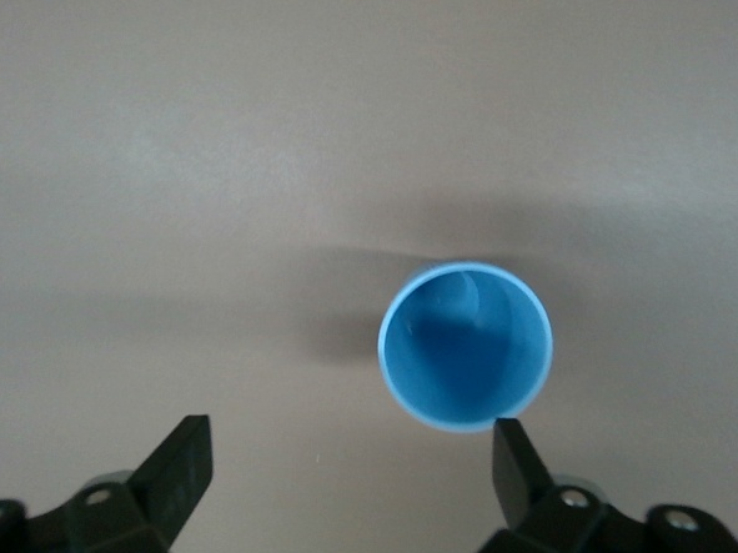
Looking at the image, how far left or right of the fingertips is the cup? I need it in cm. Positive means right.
+6.6

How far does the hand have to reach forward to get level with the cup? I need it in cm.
15.8

